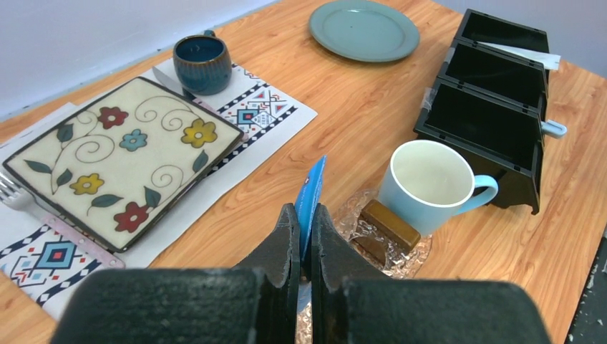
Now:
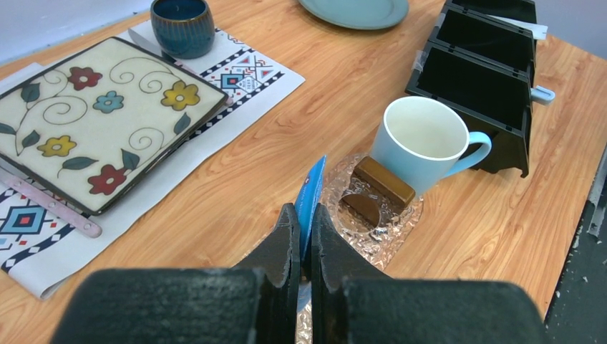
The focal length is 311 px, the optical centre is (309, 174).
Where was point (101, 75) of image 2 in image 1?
[127, 114]
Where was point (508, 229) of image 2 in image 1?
[519, 267]
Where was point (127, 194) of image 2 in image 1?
[149, 231]
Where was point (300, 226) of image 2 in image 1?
on the gripper
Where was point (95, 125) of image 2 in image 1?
[121, 163]
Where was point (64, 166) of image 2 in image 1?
[92, 204]
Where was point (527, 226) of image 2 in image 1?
[538, 263]
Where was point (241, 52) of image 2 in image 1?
[256, 87]
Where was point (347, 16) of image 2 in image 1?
[359, 48]
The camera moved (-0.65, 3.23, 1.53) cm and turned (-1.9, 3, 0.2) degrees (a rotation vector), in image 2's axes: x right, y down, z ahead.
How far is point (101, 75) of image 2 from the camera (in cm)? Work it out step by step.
Same point in image 1: (127, 114)
Lens distortion: small
Corrected for the turn = (127, 114) rotated by (1.9, -3, -0.2) degrees = (103, 102)
Disparity in y = 102 - 75 = 27 px
Pixels from centre = 102 - 174 = -72 px
Depth = (focal length · move down - pixels from centre · move ahead) / disparity = (311 · 3.23 - (-72) · 1.53) / 27 = (1004.53 - (-110.16)) / 27 = 1114.69 / 27 = 41.3 cm
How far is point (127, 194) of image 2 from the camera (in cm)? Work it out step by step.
Same point in image 1: (149, 231)
Lens distortion: small
Corrected for the turn = (149, 231) rotated by (1.9, -3, -0.2) degrees = (129, 222)
Disparity in y = 222 - 194 = 28 px
Pixels from centre = 222 - 174 = 48 px
Depth = (focal length · move down - pixels from centre · move ahead) / disparity = (311 · 3.23 - 48 · 1.53) / 28 = (1004.53 - 73.44) / 28 = 931.09 / 28 = 33.3 cm
